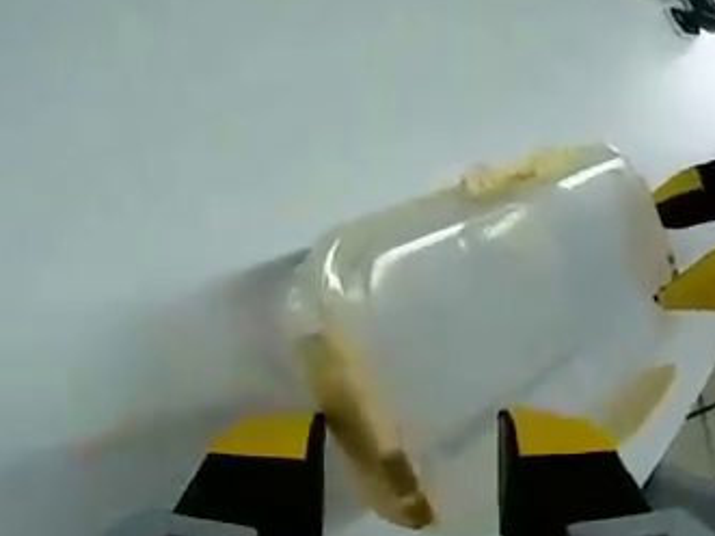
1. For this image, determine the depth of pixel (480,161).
24.2 cm, roughly.
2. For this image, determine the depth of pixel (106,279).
15.5 cm, roughly.
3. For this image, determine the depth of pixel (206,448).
15.9 cm, roughly.
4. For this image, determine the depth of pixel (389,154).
21.6 cm, roughly.
